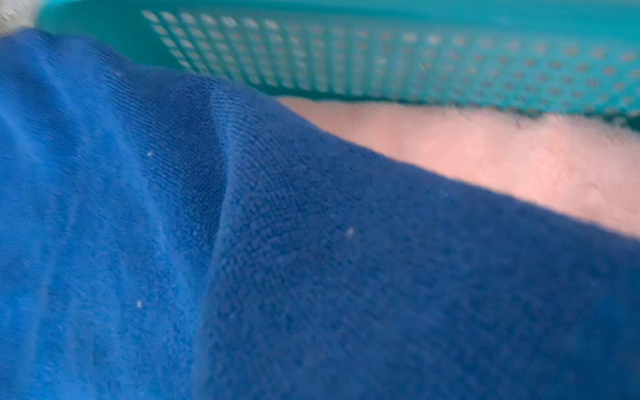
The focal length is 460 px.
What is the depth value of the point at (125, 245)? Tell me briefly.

The depth is 0.140 m.

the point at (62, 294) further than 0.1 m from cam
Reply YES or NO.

YES

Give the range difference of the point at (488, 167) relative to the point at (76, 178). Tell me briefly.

Close to 0.113 m.

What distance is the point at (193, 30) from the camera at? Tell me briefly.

The camera is 0.219 m from the point at (193, 30).

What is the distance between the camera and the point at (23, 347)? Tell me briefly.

Roughly 0.155 m from the viewpoint.

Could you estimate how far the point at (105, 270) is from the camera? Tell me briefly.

0.144 m or so.

